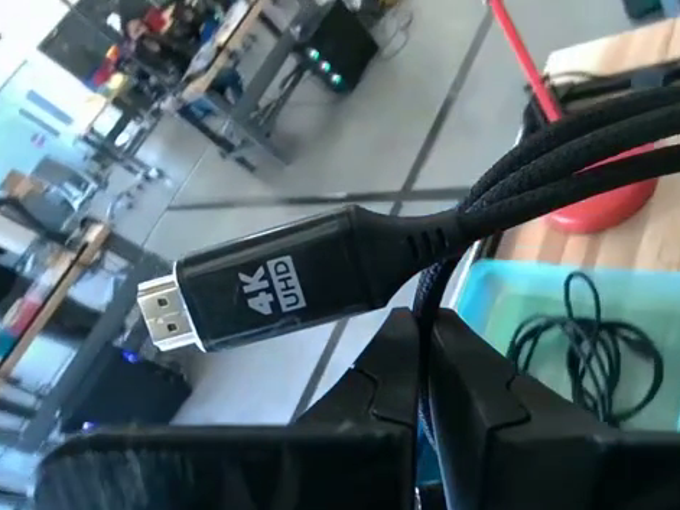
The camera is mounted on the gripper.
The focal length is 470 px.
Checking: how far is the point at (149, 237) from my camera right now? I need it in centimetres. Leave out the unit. 495
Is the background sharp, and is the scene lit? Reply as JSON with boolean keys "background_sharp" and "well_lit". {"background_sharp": false, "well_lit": true}
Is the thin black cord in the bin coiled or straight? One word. Coiled
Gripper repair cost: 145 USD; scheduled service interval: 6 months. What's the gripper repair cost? 145 USD
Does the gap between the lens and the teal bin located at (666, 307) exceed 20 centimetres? yes
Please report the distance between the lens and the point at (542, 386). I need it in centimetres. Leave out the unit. 7
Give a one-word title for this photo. Connector
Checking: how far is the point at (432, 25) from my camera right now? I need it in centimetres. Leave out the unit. 341
